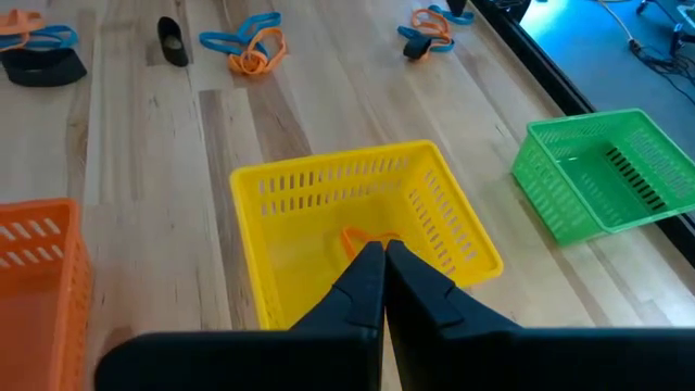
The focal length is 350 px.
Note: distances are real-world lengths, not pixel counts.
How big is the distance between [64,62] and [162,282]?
0.22m

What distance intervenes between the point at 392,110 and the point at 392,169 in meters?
0.11

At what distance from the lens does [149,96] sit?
1.041ft

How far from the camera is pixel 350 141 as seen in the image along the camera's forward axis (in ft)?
1.09

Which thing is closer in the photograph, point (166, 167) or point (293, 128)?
point (166, 167)

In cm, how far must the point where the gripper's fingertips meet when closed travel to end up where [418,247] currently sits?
17.8

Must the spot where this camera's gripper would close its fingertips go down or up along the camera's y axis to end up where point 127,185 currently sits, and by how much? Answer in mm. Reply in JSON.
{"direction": "up", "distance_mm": 26}

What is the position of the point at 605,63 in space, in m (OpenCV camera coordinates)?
(1.647, -0.867, 2.294)

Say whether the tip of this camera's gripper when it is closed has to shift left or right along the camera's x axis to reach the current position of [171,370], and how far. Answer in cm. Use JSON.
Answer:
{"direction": "left", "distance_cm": 2.9}

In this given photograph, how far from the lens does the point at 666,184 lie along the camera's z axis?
0.34 metres

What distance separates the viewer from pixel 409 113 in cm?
37.2

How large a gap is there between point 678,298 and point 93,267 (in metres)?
0.46

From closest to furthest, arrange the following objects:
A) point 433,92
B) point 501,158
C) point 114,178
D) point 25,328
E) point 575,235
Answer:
1. point 25,328
2. point 114,178
3. point 575,235
4. point 501,158
5. point 433,92

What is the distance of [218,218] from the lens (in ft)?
0.87

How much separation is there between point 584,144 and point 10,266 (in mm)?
484

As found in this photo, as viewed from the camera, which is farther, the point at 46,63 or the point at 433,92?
the point at 433,92

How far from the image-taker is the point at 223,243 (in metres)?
0.26

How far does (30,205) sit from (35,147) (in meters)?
0.11

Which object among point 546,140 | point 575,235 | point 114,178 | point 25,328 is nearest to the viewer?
point 25,328

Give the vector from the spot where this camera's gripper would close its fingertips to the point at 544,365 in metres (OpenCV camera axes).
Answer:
(0.008, -0.002, -0.074)

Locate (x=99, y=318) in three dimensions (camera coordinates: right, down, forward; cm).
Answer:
(-15.7, 7.6, 21.4)

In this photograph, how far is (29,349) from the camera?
19.8cm

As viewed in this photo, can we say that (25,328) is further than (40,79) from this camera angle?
No

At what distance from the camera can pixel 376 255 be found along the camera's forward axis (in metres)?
0.09

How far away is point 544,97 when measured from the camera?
0.43 m

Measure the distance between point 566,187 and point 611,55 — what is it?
2.77 metres

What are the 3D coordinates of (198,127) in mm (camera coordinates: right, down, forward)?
(-137, -60, 309)
